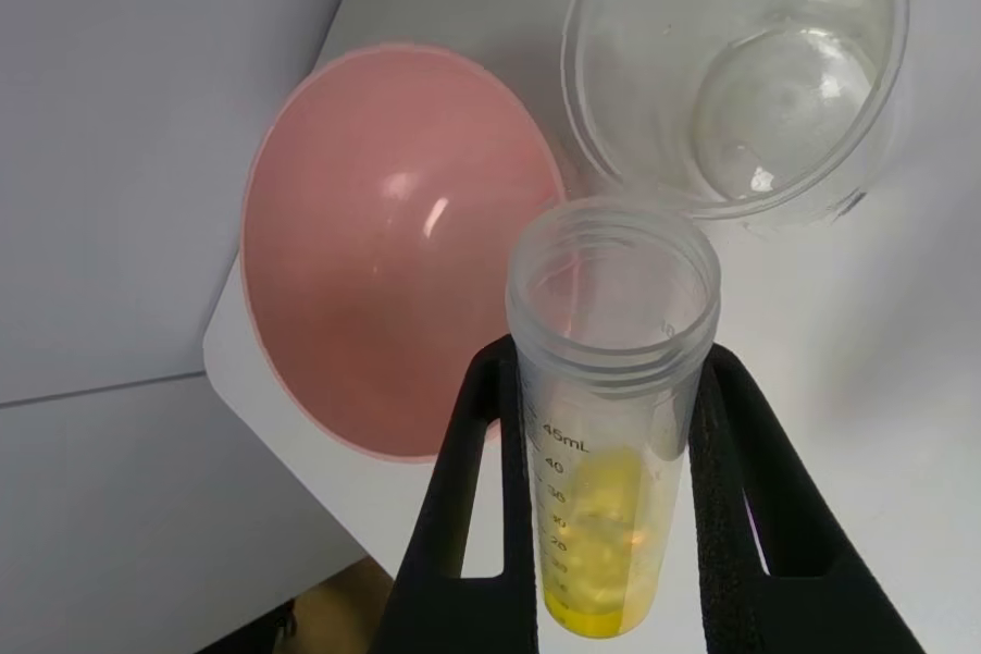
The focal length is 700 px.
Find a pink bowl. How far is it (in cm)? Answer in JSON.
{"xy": [406, 172], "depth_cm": 30.7}
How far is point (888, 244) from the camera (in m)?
0.25
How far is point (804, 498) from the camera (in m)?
0.09
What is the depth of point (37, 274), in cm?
30.4
